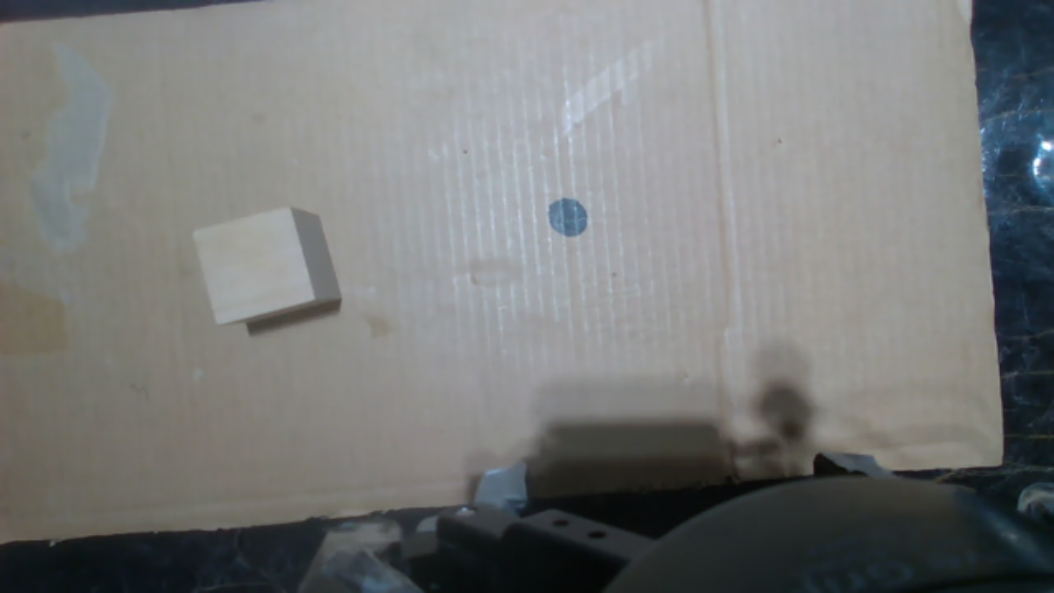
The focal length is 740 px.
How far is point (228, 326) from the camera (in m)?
0.419
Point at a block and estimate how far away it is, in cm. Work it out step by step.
Location: (269, 270)
Opposite edges: (205, 280), (326, 250)
Apparent size = sqrt((326 - 205)^2 + (280 - 250)^2) = 125 px
Physical size: about 6.2 cm
Distance from the camera = focal length * physical size / apparent size = 740 * 6.2 / 125 = 36.7 cm
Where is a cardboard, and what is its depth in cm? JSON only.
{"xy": [748, 330], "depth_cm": 41.7}
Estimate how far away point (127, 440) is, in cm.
42.2
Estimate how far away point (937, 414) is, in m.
0.418
